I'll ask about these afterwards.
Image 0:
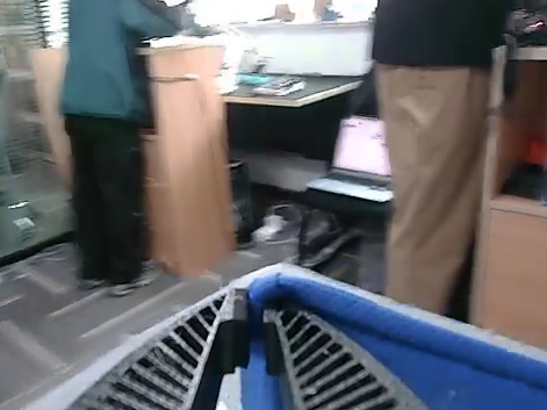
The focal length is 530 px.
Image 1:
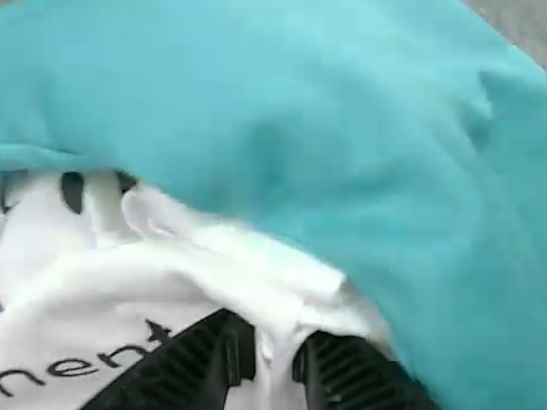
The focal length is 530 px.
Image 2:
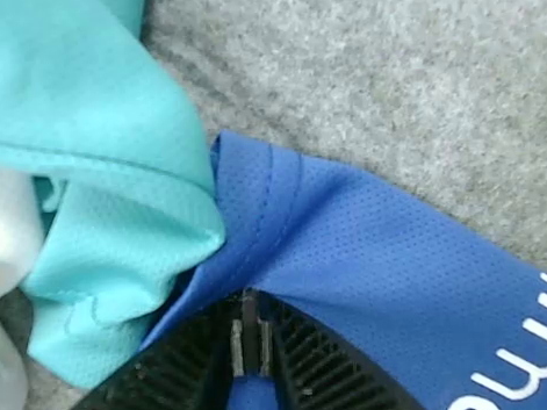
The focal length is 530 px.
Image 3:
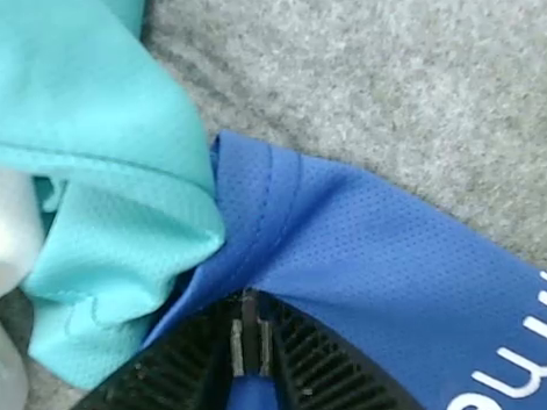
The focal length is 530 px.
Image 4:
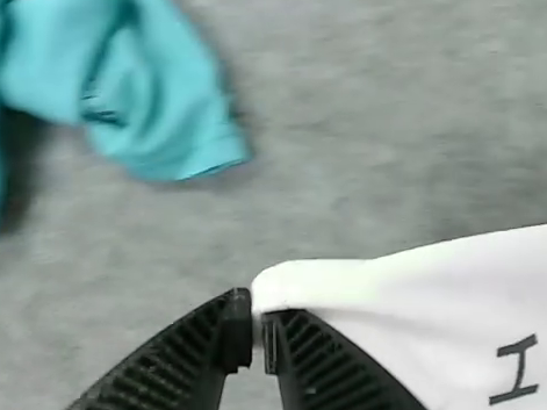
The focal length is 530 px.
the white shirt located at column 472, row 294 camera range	0.14m.
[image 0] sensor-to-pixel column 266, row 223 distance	2.46m.
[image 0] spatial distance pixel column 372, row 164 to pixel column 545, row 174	0.86m.
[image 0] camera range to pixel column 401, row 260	1.42m.
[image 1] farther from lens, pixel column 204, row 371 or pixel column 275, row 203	Pixel column 275, row 203.
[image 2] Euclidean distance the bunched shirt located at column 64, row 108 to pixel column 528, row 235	0.10m.
